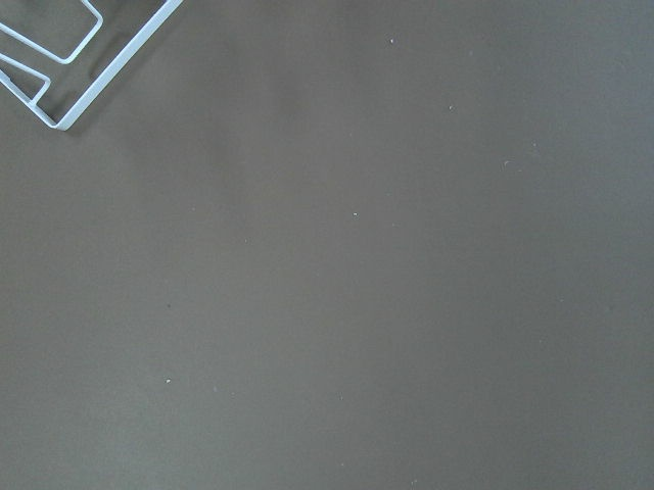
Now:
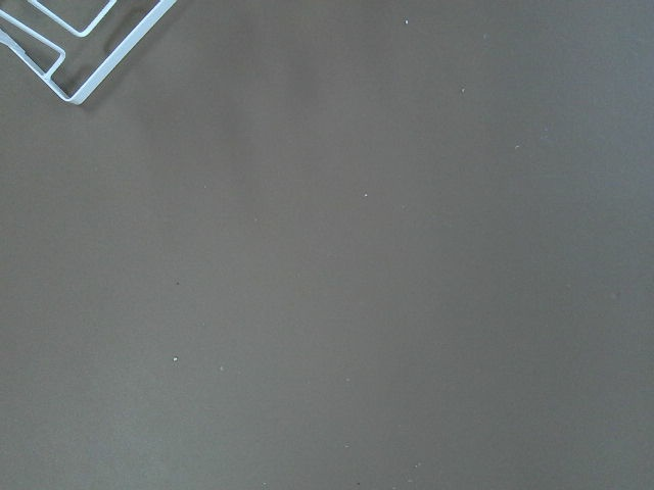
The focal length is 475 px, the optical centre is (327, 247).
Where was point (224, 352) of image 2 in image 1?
[216, 373]
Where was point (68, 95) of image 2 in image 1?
[55, 121]
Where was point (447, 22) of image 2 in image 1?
[432, 40]
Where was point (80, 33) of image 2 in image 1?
[64, 60]
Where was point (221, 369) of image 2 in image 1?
[214, 389]
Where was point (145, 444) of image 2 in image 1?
[140, 465]
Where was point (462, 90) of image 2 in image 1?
[449, 107]
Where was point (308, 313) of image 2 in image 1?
[299, 333]
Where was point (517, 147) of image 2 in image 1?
[506, 163]
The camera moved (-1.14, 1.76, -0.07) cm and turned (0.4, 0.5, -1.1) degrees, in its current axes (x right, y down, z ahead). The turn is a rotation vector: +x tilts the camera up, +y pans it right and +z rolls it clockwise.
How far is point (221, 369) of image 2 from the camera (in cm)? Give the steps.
In image 1: (214, 389)
Lens distortion: small
Without the rotation = (214, 389) rotated by (-0.4, -0.5, 1.1) degrees = (207, 391)
Shift in y = 391 − 369 = 22 px
Pixels from centre = 391 − 247 = 144 px
Depth = (focal length × move down − pixels from centre × move ahead) ÷ shift = (475 × 1.76 − 144 × (-0.07)) ÷ 22 = (836 − (-10.08)) ÷ 22 = 846.08 ÷ 22 = 38.5 cm
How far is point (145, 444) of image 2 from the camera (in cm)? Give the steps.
In image 1: (140, 465)
Lens distortion: small
Without the rotation = (140, 465) rotated by (-0.4, -0.5, 1.1) degrees = (130, 466)
Shift in y = 466 − 444 = 22 px
Pixels from centre = 466 − 247 = 219 px
Depth = (focal length × move down − pixels from centre × move ahead) ÷ shift = (475 × 1.76 − 219 × (-0.07)) ÷ 22 = (836 − (-15.33)) ÷ 22 = 851.33 ÷ 22 = 38.7 cm
